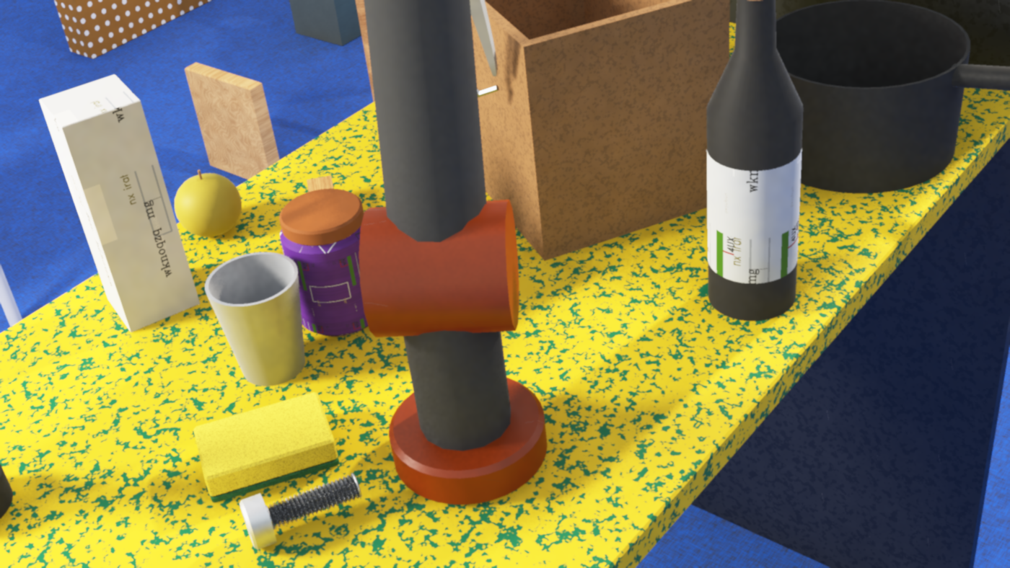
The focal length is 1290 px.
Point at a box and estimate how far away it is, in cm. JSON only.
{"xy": [121, 200], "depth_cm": 111.8}
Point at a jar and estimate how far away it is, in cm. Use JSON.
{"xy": [326, 259], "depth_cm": 109.2}
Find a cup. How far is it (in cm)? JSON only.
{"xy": [261, 324], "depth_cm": 105.2}
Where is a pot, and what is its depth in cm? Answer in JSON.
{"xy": [878, 120], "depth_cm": 120.1}
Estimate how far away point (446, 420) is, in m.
0.94
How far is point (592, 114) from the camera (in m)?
1.15
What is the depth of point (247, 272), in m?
1.10
